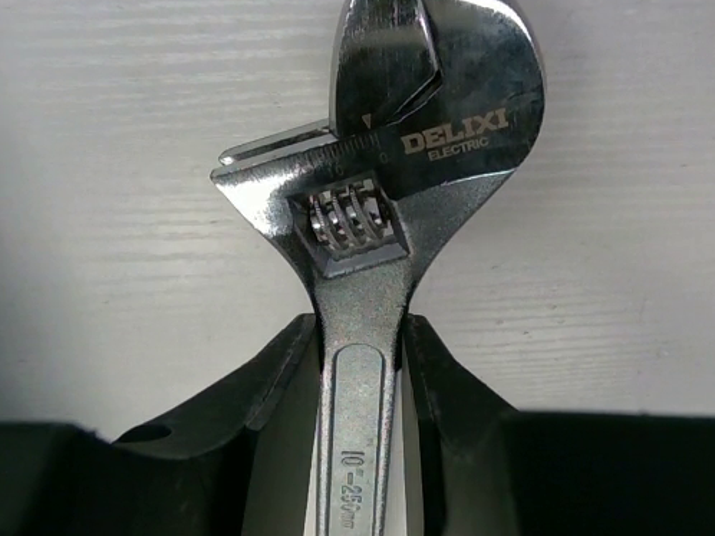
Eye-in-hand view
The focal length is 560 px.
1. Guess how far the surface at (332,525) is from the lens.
17.5 centimeters
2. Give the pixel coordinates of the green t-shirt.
I don't see the green t-shirt anywhere in the frame.
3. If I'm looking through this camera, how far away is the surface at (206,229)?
16.2 centimeters
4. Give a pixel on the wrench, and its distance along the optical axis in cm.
(421,125), 10.3 centimeters
